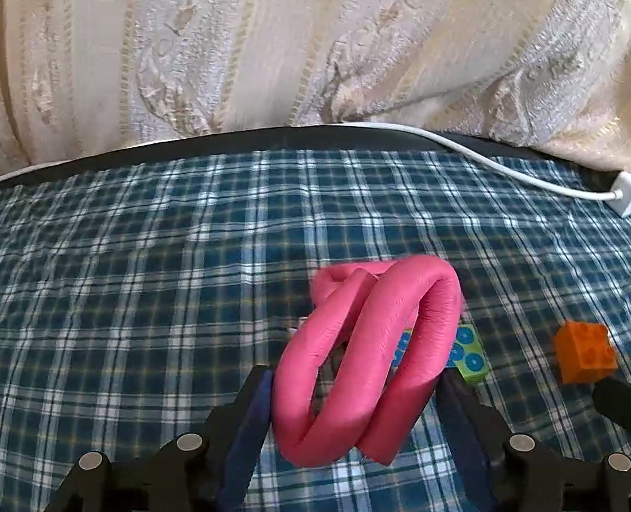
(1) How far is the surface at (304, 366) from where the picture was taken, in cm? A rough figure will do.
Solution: 11 cm.
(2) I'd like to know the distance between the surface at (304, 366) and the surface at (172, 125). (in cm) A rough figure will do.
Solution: 29 cm.
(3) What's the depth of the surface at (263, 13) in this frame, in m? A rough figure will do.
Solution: 0.24 m.
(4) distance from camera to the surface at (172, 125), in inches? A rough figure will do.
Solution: 12 in.
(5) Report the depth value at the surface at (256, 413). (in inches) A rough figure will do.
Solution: 4 in.
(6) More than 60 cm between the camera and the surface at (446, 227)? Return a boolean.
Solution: False
